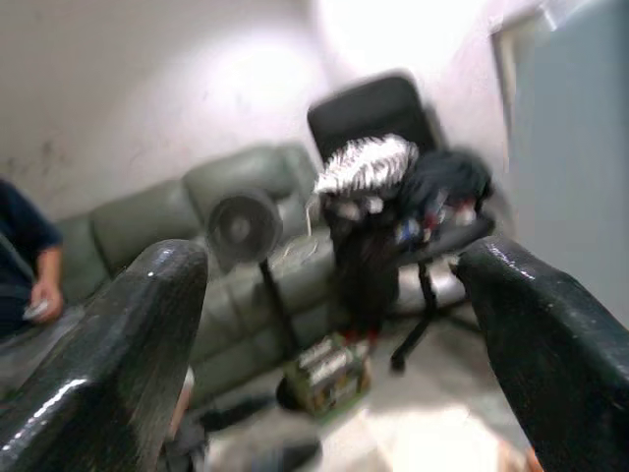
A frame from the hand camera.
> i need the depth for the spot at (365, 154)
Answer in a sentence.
In camera coordinates, the spot at (365, 154) has a depth of 121.9 cm.
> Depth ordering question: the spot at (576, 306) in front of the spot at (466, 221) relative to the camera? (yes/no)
Yes.
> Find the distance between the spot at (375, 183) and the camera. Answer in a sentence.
The camera sees the spot at (375, 183) at a depth of 115.6 cm.
